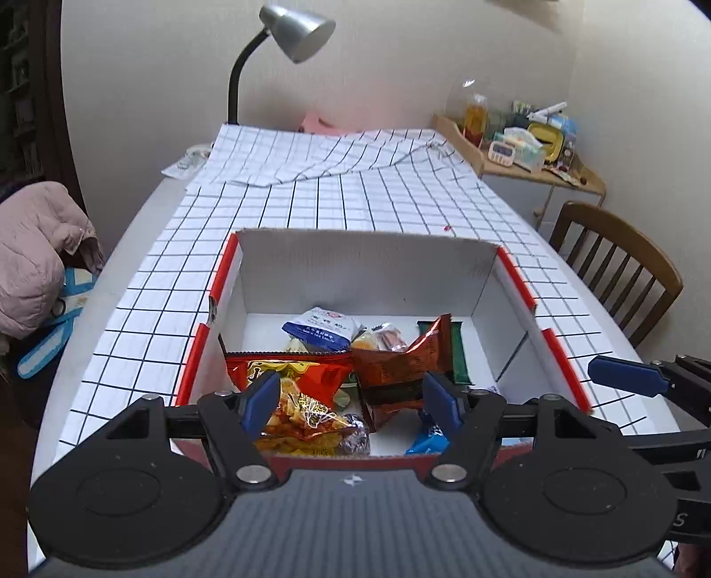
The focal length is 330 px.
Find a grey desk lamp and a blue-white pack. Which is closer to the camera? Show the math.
Grey desk lamp: at (300, 34), depth ≈ 52.9 cm
Blue-white pack: at (324, 330), depth ≈ 29.9 cm
Comparison: 29.9 < 52.9
Answer: blue-white pack
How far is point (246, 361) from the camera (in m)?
0.252
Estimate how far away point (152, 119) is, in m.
0.782
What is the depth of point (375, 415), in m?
0.255
